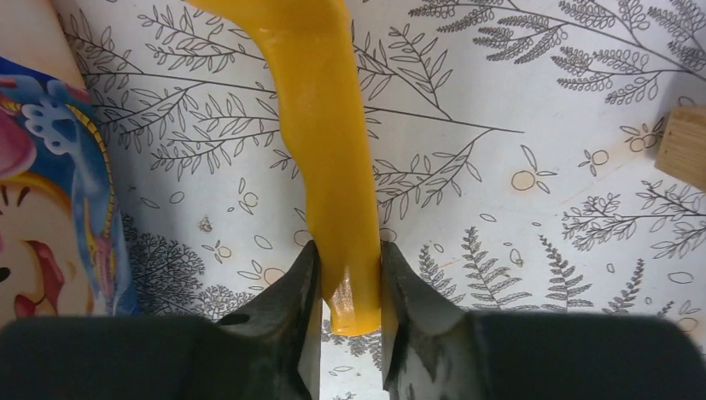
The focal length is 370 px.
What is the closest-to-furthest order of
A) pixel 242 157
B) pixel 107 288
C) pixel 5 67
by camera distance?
1. pixel 5 67
2. pixel 107 288
3. pixel 242 157

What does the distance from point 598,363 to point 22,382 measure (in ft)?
0.158

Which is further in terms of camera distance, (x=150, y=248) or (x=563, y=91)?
(x=150, y=248)

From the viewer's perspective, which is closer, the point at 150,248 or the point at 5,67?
the point at 5,67

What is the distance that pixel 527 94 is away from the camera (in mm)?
126

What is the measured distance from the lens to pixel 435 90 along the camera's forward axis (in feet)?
0.416

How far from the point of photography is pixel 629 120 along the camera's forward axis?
127mm

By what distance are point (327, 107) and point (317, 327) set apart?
2.60 inches

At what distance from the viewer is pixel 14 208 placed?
0.085m

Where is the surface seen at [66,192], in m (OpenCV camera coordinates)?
(-0.078, -0.002, 0.099)

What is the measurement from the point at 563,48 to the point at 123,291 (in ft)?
0.556

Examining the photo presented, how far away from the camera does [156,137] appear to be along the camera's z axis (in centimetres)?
13.8

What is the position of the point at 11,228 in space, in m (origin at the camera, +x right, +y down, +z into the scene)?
(-0.078, 0.007, 0.083)

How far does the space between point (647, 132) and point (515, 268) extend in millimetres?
68

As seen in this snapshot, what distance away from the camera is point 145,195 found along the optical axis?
0.487 feet

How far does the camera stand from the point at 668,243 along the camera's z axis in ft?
0.475

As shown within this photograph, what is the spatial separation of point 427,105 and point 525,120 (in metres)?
0.035

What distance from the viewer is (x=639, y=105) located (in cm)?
12.5

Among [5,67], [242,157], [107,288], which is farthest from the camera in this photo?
[242,157]

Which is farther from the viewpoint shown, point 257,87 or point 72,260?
point 257,87

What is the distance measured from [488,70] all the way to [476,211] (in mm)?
52

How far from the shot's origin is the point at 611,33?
0.117 metres

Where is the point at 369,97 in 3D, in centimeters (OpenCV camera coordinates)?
(0.6, -3.6, 12.9)
